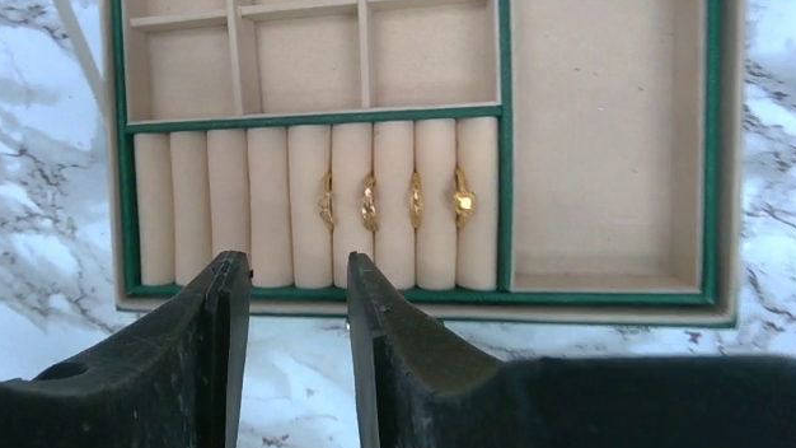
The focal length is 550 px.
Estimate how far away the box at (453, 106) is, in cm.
19.4
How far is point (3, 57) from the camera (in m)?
0.295
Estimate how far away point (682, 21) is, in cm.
18.7
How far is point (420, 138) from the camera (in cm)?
20.1
